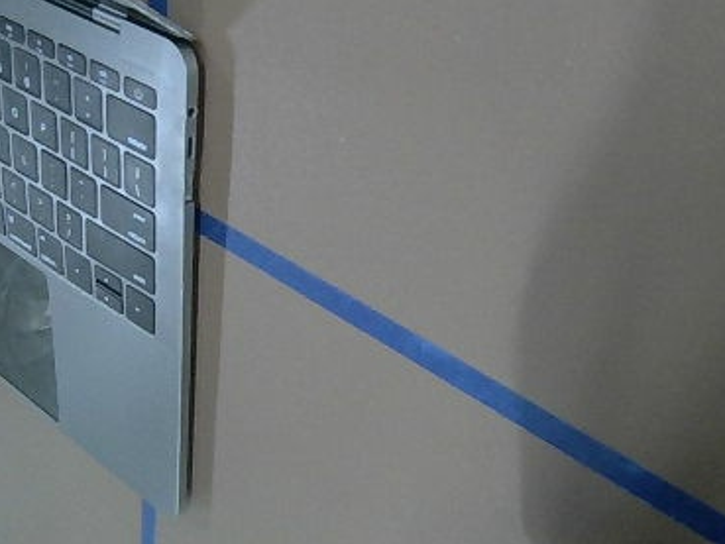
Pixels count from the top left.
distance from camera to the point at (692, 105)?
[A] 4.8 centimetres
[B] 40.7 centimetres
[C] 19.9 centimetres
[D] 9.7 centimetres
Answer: [C]
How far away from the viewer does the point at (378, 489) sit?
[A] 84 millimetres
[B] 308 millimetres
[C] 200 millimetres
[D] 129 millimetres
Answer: [B]
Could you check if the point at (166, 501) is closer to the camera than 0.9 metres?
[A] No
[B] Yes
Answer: [B]
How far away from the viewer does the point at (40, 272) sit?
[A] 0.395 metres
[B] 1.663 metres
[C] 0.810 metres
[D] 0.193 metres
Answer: [A]
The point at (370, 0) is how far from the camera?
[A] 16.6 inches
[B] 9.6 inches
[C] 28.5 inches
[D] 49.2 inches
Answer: [B]
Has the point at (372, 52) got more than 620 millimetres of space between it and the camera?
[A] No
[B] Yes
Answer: [A]
